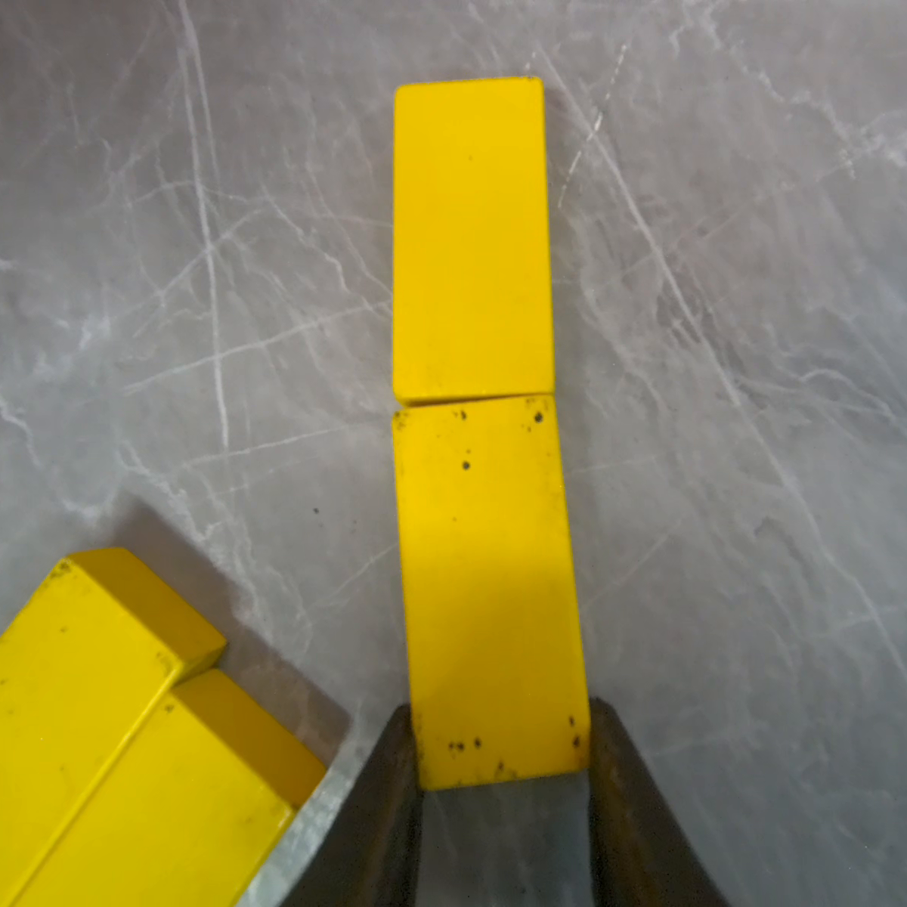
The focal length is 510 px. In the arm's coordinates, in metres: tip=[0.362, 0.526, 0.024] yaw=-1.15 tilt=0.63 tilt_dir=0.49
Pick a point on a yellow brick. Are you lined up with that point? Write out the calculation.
Yellow brick: pixel (487, 580)
Where the gripper would land if lowered vertically: (510, 733)
Error right in the picture ~ -0.005 m
Error up in the picture ~ 0.026 m
Picture right, in the arm's axes = (cos(yaw), sin(yaw)) = (cos(-1.15), sin(-1.15)) = (0.408, -0.913)
Picture up, in the arm's axes = (-sin(yaw), cos(yaw)) = (0.913, 0.408)
Move = error right * picture right + error up * picture up = -0.005 * (0.408, -0.913) + 0.026 * (0.913, 0.408) = (0.022, 0.015) m
Goal = tip + move = (0.362, 0.526) + (0.022, 0.015) = (0.384, 0.541) m
Length of the move = sqrt(0.022**2 + 0.015**2) = 0.027 m
Lined up (within 0.02 m)? 0.027 >= 0.02, so no
